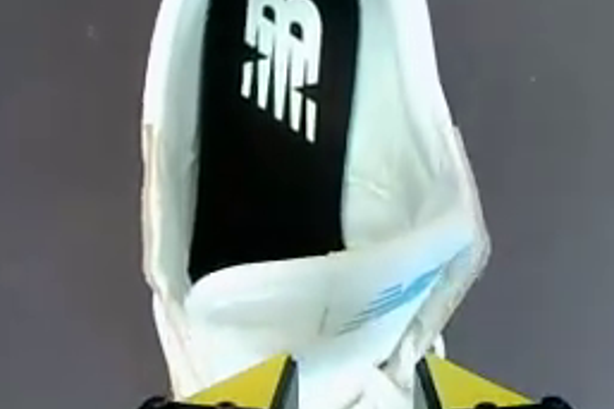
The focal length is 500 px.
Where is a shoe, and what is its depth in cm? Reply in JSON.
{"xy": [316, 235], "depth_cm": 19.5}
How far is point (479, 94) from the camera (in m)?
0.245
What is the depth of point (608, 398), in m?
0.286
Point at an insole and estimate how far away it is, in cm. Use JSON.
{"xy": [285, 15], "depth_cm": 17.9}
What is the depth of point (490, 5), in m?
0.242
